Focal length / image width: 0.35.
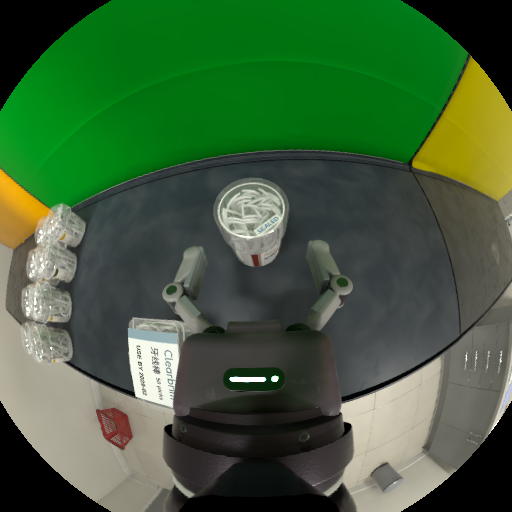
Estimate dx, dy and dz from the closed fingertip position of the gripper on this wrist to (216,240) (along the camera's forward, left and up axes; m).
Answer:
(0.088, 0.047, 0.015)

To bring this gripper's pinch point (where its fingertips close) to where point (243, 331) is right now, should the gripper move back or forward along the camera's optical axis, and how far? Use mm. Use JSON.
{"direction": "back", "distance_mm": 58}

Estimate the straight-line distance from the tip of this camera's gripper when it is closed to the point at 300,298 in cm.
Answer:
9.1

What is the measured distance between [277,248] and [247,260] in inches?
1.24

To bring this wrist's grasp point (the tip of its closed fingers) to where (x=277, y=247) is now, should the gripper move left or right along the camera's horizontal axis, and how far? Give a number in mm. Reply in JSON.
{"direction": "right", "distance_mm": 21}

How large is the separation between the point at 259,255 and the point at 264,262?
2.7 cm

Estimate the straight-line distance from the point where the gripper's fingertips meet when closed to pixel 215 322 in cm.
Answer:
10.4

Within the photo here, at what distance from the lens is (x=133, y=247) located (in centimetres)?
21.4

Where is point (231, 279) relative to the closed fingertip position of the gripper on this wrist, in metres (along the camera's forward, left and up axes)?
(0.072, 0.027, -0.029)

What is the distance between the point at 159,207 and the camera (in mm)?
233

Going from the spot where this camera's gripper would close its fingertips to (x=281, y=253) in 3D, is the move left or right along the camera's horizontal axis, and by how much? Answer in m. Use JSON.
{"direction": "right", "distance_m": 0.029}

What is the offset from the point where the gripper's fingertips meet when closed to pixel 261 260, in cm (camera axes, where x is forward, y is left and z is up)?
(5.2, -0.5, -0.8)

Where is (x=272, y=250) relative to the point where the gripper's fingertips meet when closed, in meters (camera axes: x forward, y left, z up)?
(0.040, -0.015, 0.001)

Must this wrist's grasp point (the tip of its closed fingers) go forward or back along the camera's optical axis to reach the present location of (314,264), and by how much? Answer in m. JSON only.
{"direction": "back", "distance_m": 0.018}

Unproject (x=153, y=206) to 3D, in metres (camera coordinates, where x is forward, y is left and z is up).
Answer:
(0.235, 0.158, 0.076)

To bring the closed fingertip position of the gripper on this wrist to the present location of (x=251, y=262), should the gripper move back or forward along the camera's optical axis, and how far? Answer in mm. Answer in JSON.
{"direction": "forward", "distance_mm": 57}

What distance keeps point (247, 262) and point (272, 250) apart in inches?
1.33

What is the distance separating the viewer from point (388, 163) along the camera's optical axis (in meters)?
0.24

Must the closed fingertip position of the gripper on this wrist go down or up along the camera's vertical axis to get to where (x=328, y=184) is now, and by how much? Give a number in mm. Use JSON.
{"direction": "up", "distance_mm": 100}

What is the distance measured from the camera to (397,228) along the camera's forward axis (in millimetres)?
200
